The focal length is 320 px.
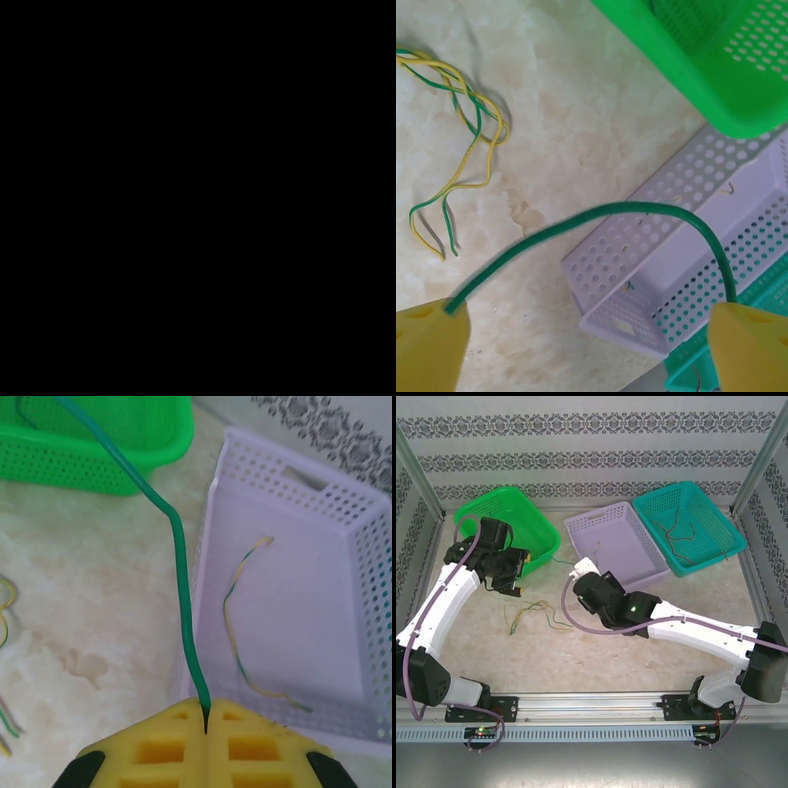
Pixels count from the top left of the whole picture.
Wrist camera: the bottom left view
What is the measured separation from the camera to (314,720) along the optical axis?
34.2cm

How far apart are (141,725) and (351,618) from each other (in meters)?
0.41

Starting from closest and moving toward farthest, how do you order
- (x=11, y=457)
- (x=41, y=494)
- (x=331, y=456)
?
1. (x=11, y=457)
2. (x=41, y=494)
3. (x=331, y=456)

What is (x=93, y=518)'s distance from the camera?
36.5cm

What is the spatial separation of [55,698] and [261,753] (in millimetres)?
252

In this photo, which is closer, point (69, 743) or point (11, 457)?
point (69, 743)

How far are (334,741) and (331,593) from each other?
0.23 meters

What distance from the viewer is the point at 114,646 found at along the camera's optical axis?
31.2cm

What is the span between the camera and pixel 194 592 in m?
0.28

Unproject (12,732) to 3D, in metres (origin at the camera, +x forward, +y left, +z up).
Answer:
(0.254, 0.145, -0.111)

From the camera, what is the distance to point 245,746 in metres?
0.07

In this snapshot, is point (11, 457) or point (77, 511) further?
point (77, 511)

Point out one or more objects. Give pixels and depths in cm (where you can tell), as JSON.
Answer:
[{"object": "thin dark-green flexible cable", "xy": [179, 551]}, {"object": "lilac perforated plastic basket", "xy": [377, 600], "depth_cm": 40.1}, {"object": "bright green plastic basket", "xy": [66, 454], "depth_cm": 30.3}]

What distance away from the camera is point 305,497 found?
45.1 cm

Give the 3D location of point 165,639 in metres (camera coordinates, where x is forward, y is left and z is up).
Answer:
(0.331, 0.031, -0.049)

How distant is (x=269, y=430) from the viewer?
530 millimetres

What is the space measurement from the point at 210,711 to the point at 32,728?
24.0 cm

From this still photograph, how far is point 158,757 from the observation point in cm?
7.2
